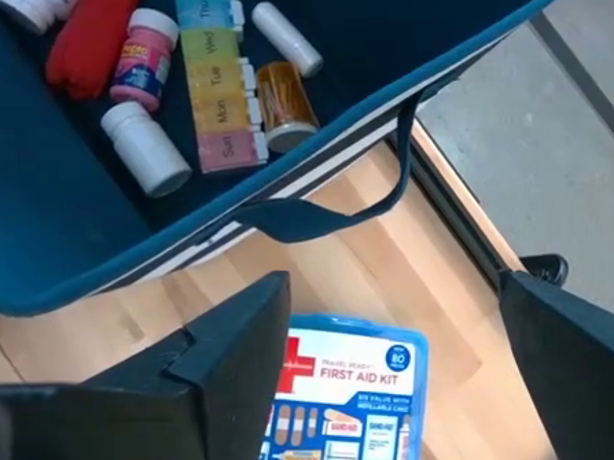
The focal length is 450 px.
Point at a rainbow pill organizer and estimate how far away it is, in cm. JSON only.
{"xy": [214, 91], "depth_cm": 37.7}
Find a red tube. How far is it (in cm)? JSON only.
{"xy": [91, 36], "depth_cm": 35.4}
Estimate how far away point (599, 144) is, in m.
1.52
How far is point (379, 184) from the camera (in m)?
0.43
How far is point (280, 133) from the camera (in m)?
0.37
